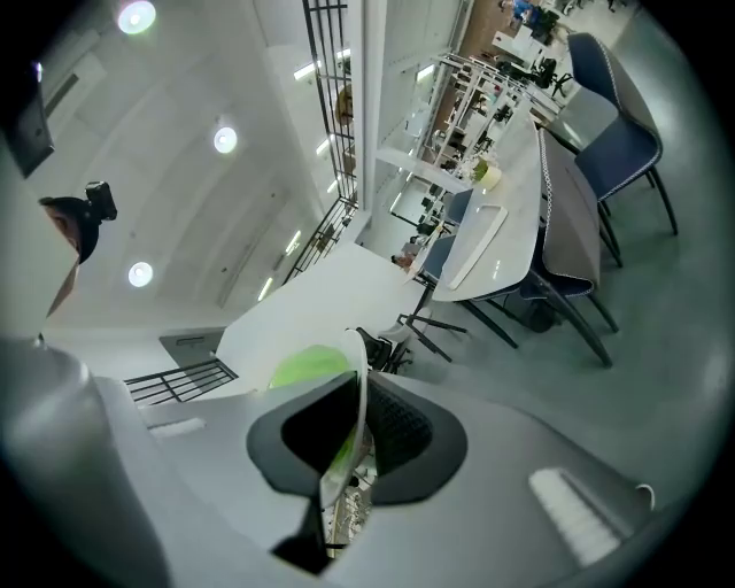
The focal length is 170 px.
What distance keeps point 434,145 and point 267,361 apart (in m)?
5.506

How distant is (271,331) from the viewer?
3.425 metres

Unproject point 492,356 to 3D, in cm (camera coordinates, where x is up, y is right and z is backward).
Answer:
(-53.1, 100.1, -114.7)

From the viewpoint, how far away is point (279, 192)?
5.506 m

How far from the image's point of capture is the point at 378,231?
601.7 cm

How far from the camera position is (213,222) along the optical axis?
3846mm

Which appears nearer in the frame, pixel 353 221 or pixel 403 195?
pixel 353 221

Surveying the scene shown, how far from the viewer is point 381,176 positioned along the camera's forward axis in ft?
14.812

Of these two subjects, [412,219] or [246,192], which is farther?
[412,219]

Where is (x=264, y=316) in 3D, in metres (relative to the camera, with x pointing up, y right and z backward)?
(-0.600, -2.218, -3.523)

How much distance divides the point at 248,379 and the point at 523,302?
4.725 m

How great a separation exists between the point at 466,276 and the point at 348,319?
279.8cm

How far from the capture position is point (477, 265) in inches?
23.66

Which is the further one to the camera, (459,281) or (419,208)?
(419,208)

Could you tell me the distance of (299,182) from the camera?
532.8 centimetres

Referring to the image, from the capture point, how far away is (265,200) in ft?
16.967

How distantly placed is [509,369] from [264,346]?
13.304 ft
